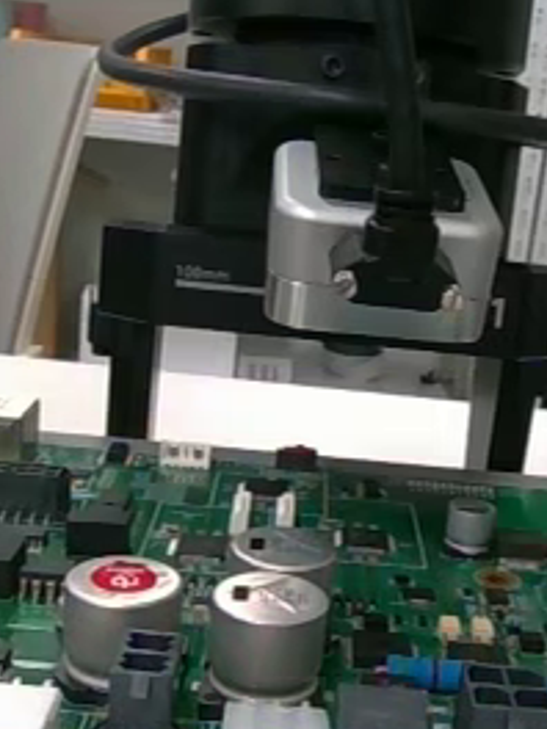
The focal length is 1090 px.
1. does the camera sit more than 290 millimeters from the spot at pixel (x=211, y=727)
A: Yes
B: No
B
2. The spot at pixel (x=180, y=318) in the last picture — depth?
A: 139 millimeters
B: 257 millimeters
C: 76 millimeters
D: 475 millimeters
B
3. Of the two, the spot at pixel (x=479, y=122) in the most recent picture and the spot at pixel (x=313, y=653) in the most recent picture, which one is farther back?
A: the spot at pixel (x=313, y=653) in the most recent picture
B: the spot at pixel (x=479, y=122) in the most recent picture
B
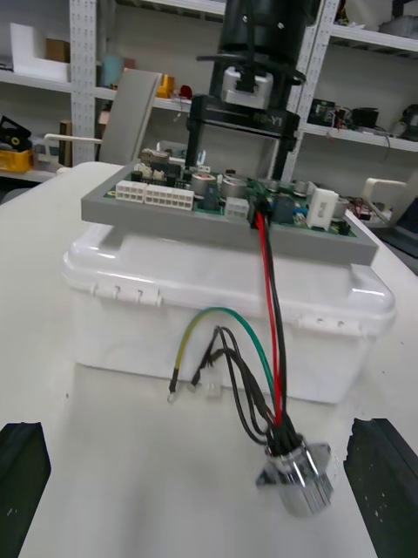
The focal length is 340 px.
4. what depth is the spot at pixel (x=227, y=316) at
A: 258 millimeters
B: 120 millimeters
A
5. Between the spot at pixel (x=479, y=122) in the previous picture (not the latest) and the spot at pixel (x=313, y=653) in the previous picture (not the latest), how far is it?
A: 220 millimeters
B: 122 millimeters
B
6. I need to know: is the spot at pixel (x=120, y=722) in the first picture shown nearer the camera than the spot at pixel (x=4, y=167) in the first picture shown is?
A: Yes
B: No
A
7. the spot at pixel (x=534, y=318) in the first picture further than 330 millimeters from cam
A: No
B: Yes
A
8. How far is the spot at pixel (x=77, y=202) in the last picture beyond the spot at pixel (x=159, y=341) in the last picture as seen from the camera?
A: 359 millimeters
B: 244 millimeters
A
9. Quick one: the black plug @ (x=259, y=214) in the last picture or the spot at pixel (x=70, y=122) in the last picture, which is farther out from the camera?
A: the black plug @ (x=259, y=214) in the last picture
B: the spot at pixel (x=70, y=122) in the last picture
B
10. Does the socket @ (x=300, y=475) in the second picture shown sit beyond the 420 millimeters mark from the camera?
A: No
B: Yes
A
